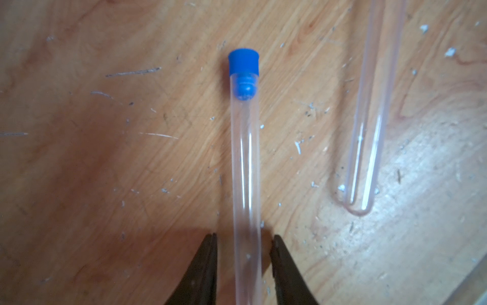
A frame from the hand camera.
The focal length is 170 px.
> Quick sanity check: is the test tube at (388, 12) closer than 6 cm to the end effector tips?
Nope.
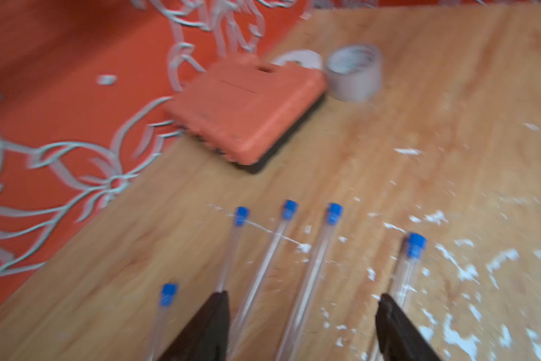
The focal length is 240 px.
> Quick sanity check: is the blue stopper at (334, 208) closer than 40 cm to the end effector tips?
Yep.
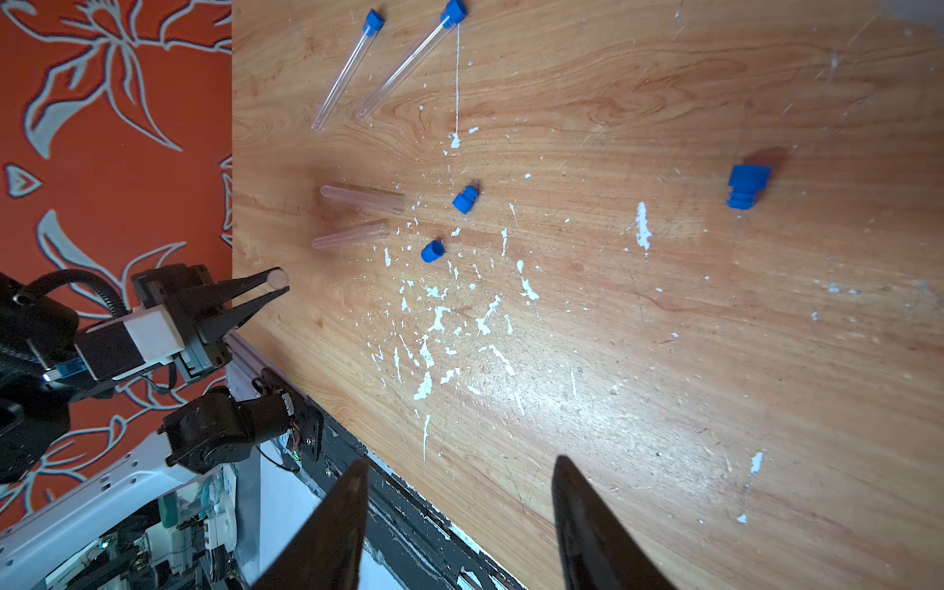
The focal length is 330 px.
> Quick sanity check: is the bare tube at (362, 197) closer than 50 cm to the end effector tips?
Yep.
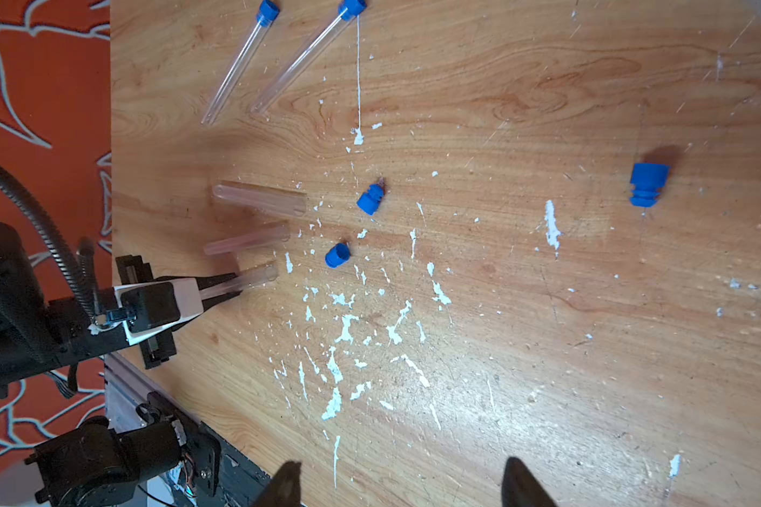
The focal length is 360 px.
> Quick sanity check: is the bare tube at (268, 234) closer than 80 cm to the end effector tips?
Yep.
